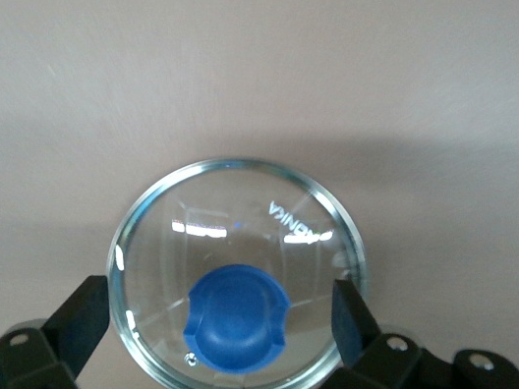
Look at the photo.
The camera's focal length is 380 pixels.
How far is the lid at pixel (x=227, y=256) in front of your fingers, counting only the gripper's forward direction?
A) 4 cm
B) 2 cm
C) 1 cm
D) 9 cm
D)

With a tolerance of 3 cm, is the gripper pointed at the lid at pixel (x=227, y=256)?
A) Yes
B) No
A)

